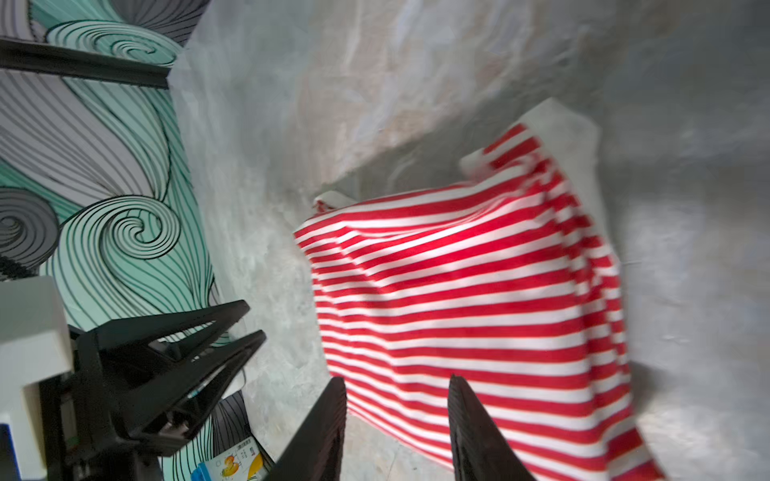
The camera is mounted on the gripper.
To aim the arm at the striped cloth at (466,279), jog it 3.9 cm to the right and 0.6 cm up.
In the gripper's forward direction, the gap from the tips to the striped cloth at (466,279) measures 5.4 cm.
